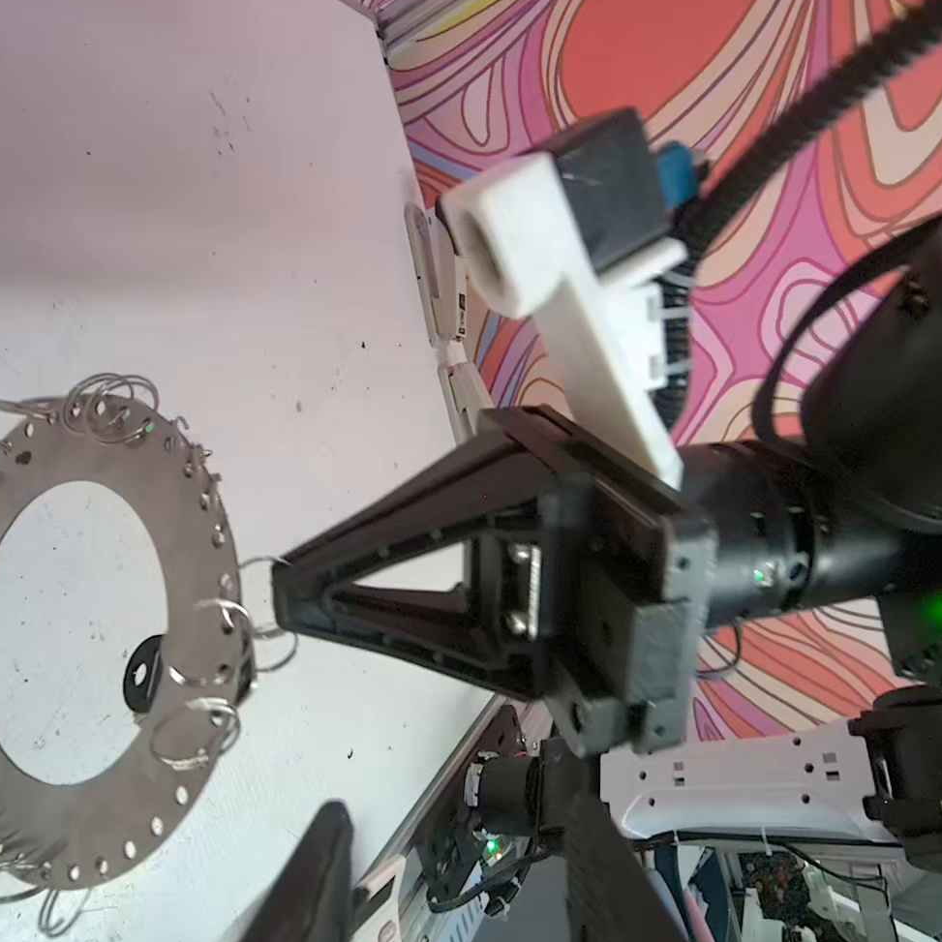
Input: What's the horizontal offset of the black tag from the tool tip in this view?
Options: 177 mm left | 177 mm right
Output: 177 mm left
Input: Going 400 mm along the direction the fingers point: short of the flat grey disc still?
Options: Yes | No
Output: No
Input: Would the gripper have to move left or right to meet the flat grey disc?
Options: left | right
Output: left
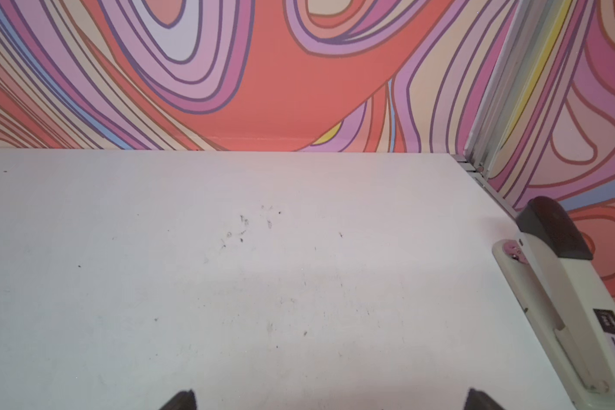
Input: What's the horizontal offset of the stapler near <575, 307> from the tool tip in this view?
Options: 165 mm right | 165 mm left
Output: 165 mm right
Input: Going 39 mm along the direction the fingers point: short of the stapler near <575, 307> still?
Options: No | Yes
Output: Yes
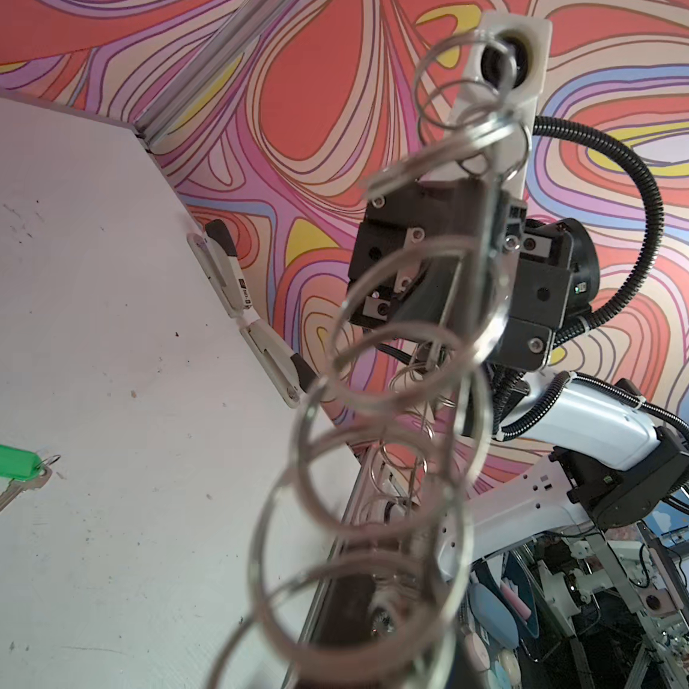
Input: What's the horizontal offset of the green tag near <0, 458> from the tool tip in this view?
Options: 301 mm left | 301 mm right
Output: 301 mm left
Input: Going 100 mm along the direction the fingers point: short of the green tag near <0, 458> still?
Options: Yes | No
Output: Yes
